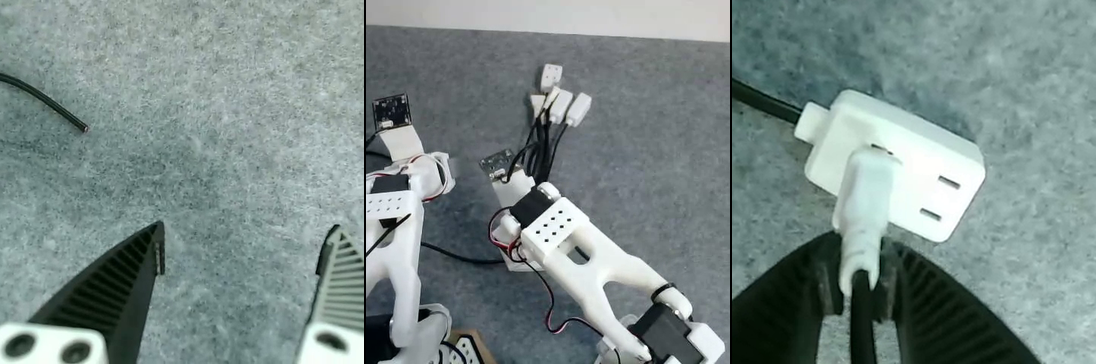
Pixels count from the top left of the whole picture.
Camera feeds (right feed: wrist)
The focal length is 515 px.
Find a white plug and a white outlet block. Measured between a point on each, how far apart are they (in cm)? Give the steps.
White plug: at (866, 196), depth ≈ 12.1 cm
White outlet block: at (915, 173), depth ≈ 13.5 cm
Difference across the image ≈ 1.3 cm
Depth difference = 13.5 − 12.1 = 1.4 cm
Total distance = √(difference across the image² + depth difference²) = √(1.3² + 1.4²) = 1.9 cm
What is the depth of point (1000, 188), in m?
0.154
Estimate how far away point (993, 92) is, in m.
0.139
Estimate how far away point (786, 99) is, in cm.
14.0
